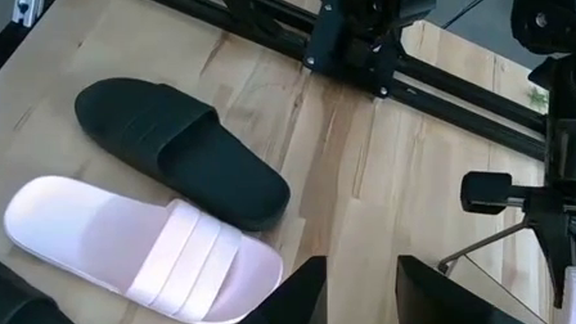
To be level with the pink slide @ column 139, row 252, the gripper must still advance 24 centimeters.
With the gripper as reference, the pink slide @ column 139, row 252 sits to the left.
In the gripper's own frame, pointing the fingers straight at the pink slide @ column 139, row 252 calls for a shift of 18 centimeters to the left and 12 centimeters down.
